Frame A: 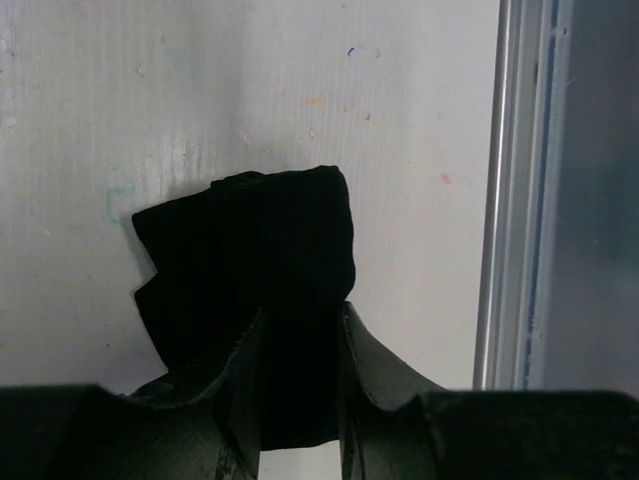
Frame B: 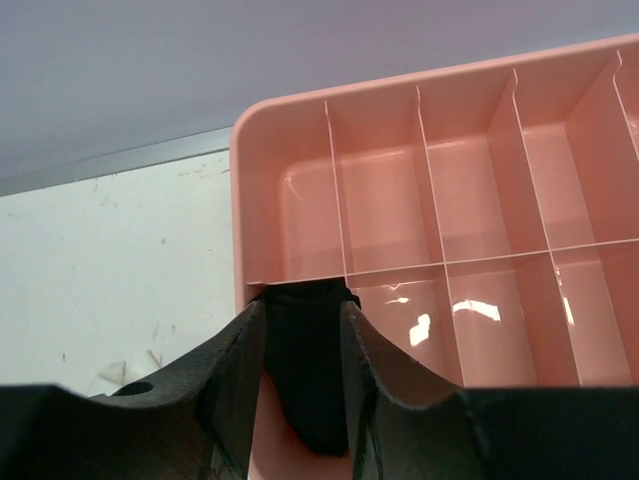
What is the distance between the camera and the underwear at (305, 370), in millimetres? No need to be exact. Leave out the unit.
238
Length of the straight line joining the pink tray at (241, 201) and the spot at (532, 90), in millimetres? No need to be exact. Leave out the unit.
214
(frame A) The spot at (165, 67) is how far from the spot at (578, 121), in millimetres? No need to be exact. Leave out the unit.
340
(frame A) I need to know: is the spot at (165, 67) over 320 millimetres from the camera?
no
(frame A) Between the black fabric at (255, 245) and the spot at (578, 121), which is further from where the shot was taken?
spot at (578, 121)
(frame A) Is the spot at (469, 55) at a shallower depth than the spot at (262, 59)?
no
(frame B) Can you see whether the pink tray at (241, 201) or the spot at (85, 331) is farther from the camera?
spot at (85, 331)
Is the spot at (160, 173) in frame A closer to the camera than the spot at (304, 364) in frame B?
yes
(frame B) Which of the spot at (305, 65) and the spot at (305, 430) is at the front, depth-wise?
spot at (305, 430)
